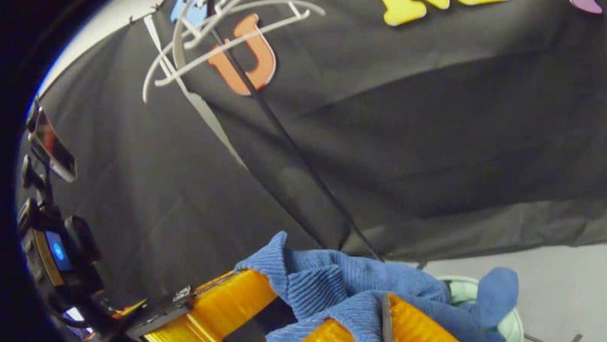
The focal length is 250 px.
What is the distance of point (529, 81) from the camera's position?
1.281 ft

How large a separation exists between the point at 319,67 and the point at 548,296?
1227mm

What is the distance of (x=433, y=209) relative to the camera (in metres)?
0.871

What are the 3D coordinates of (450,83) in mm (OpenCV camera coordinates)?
(368, -285, 529)

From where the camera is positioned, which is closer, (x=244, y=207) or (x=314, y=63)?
(x=314, y=63)

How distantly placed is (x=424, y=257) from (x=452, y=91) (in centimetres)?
84.4

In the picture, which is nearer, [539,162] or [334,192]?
[539,162]

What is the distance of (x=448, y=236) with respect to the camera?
0.878 meters

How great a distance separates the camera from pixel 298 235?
3.549ft

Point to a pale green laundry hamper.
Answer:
[511,325]

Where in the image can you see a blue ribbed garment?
(343, 280)

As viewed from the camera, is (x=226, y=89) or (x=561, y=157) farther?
(x=226, y=89)

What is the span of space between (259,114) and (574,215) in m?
1.358

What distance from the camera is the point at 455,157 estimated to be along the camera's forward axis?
2.207 feet

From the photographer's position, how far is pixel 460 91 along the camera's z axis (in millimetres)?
528

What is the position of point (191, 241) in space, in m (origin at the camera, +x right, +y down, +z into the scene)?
(-0.560, 0.344, 1.036)

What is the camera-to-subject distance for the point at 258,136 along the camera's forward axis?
101.2 cm

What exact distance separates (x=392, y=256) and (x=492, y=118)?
87.3cm

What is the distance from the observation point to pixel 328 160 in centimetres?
92.8
